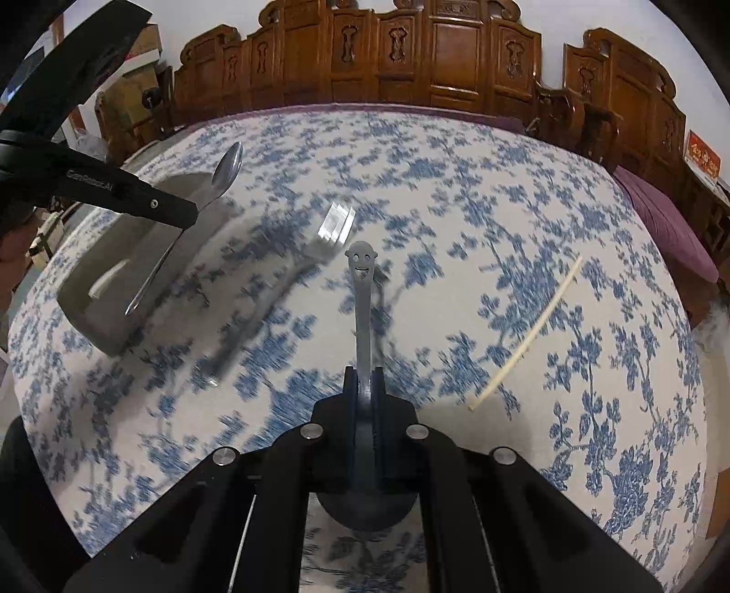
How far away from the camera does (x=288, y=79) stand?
3.268 ft

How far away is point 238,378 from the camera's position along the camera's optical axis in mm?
165

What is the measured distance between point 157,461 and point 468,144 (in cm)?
53.0

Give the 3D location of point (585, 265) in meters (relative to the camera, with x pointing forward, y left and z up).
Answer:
(0.207, -0.215, 0.041)

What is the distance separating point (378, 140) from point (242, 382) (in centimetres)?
39.1

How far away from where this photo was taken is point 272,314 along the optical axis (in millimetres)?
193

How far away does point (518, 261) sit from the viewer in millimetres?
212

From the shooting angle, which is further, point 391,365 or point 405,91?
point 405,91

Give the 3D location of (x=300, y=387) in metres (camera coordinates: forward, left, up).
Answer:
(0.160, 0.037, -0.048)

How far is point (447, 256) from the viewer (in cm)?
21.8

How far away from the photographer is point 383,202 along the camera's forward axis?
26.8cm

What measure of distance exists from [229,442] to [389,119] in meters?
0.563

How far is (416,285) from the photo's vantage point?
202 millimetres

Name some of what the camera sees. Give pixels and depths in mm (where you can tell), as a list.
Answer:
- metal spoon (227,168): 162 mm
- fork (337,224): 250 mm
- smiley-face handle (362,260): 167 mm
- single pale chopstick (529,340): 167 mm
- tray (105,329)

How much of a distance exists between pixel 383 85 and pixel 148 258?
118.7cm

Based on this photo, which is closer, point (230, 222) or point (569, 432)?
point (569, 432)

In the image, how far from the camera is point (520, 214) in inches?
9.94
